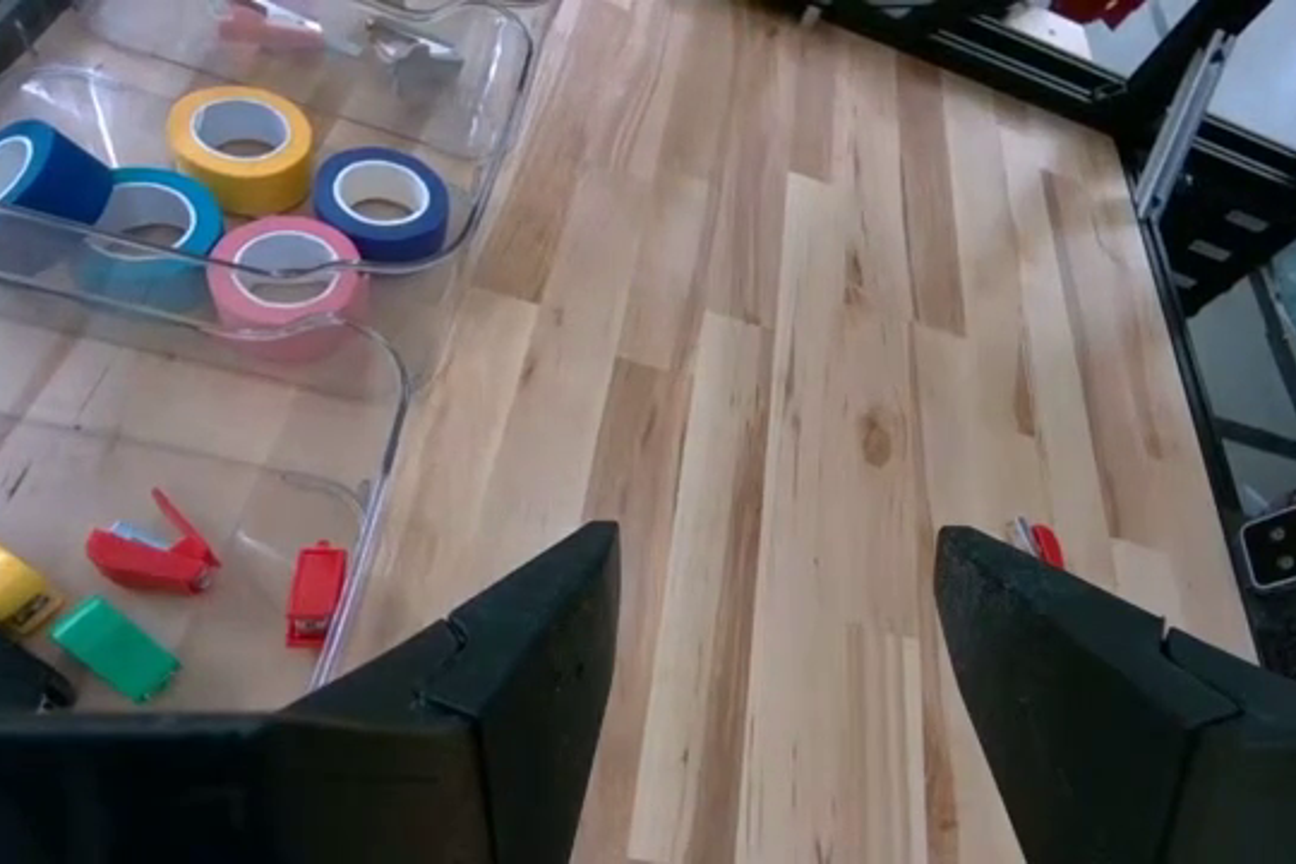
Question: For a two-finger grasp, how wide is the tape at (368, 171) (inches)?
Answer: Around 2.5 inches across.

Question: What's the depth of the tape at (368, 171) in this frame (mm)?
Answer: Depth: 386 millimeters.

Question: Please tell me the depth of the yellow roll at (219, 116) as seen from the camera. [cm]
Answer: I'd estimate 37.4 centimeters.

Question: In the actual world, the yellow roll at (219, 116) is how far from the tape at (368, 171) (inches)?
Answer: It's about 2.9 inches.

